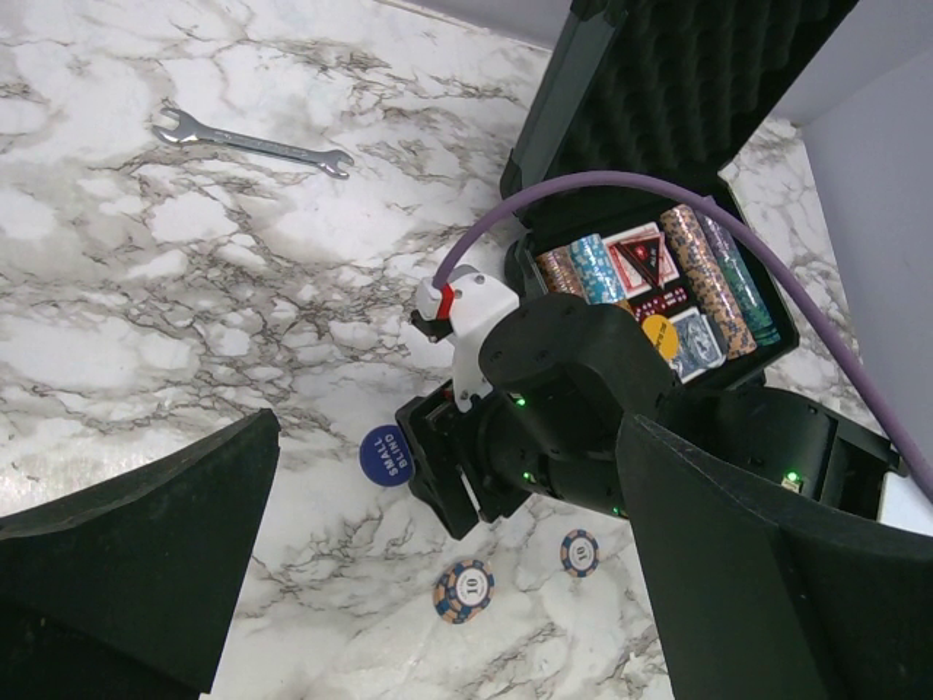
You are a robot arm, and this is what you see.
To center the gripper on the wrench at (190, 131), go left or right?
left

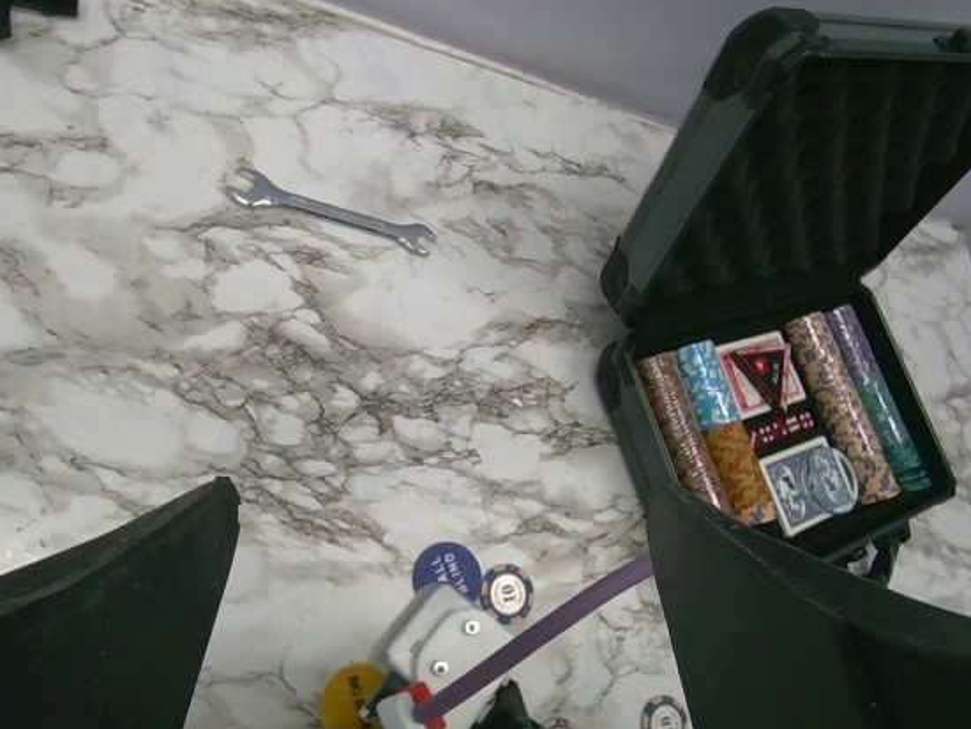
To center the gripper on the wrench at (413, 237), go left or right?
left

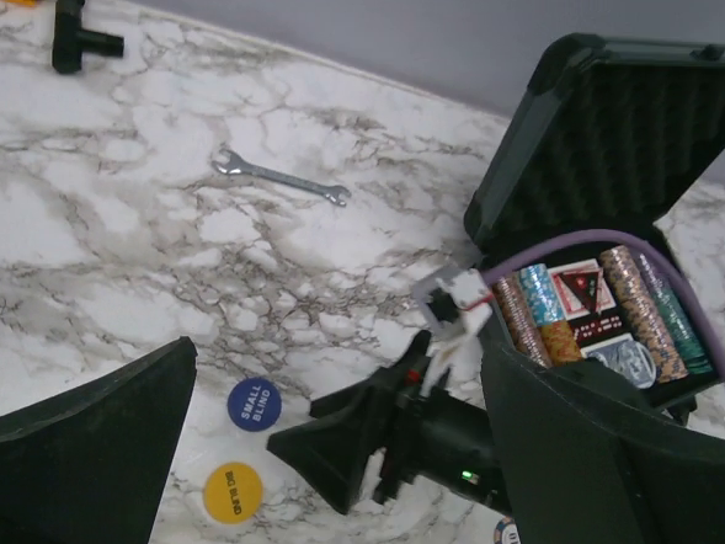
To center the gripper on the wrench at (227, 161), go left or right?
left

